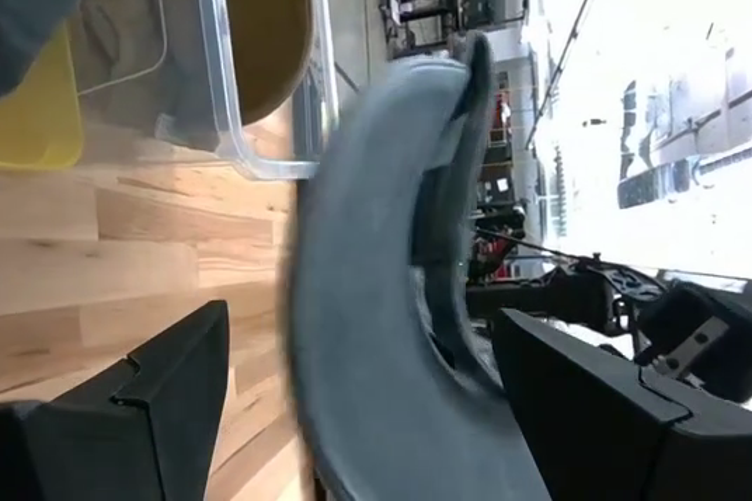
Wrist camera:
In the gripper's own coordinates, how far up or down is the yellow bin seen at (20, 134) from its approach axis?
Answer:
3.3 centimetres up.
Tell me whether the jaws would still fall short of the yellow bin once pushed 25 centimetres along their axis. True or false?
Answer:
False.
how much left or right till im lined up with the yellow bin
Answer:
18.2 centimetres left.
